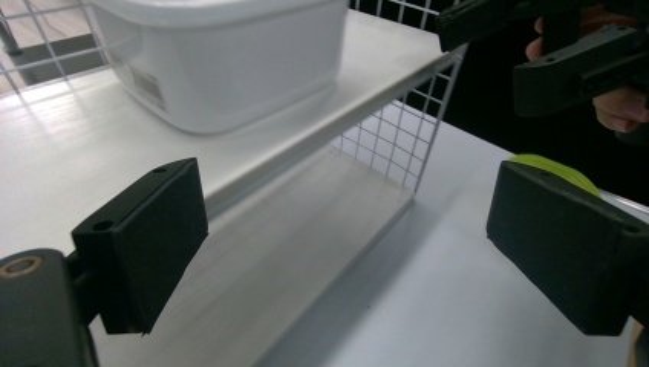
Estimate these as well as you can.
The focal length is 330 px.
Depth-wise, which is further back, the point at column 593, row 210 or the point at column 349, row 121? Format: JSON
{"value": "point at column 349, row 121"}
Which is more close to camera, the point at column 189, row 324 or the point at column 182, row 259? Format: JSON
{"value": "point at column 182, row 259"}
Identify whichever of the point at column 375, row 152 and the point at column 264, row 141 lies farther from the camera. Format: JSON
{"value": "point at column 375, row 152"}
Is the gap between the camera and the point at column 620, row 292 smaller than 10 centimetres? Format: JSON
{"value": true}
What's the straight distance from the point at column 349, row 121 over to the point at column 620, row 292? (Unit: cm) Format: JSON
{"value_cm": 15.6}
